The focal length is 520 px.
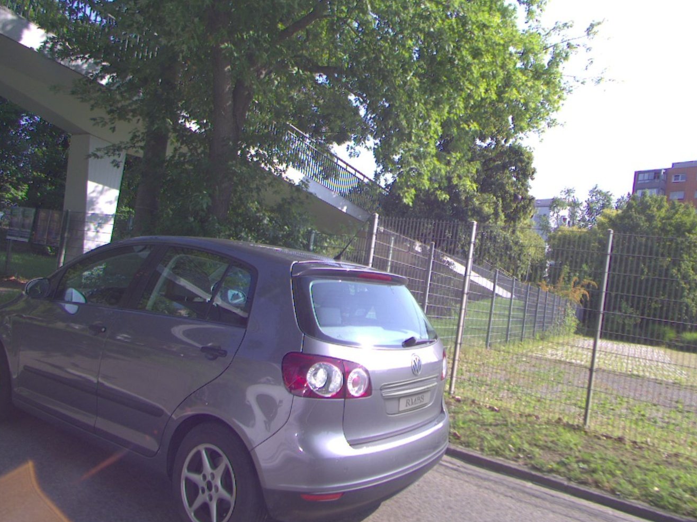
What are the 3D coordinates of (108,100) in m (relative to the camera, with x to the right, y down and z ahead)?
(-3.85, -2.50, 8.98)

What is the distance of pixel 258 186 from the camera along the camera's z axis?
9.75 m

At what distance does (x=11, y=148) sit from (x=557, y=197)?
69.7 m

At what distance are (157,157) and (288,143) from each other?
2404mm

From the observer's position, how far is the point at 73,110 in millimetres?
13016

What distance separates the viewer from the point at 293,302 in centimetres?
389

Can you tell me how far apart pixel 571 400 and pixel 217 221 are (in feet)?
20.8

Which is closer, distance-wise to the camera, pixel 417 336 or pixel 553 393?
pixel 417 336

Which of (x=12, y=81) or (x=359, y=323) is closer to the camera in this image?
(x=359, y=323)

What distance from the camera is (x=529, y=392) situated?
26.7 feet

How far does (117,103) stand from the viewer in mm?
9340

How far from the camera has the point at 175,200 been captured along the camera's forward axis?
8.95 metres

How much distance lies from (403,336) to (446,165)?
6911 mm

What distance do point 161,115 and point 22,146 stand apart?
19.8 m

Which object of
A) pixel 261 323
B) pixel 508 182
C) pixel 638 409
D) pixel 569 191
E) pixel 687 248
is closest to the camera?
pixel 261 323

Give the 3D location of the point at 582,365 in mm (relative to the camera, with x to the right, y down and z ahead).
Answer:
(6422, 2763, 13705)

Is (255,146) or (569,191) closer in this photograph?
(255,146)

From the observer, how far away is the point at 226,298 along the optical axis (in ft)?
11.0

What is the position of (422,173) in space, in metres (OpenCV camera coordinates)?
(1.23, -1.38, 8.55)

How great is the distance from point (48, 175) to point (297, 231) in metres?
26.1

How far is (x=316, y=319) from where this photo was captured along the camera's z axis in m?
2.56

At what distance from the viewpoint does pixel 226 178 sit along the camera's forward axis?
27.6 feet

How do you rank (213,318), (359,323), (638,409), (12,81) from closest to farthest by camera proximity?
1. (359,323)
2. (213,318)
3. (638,409)
4. (12,81)
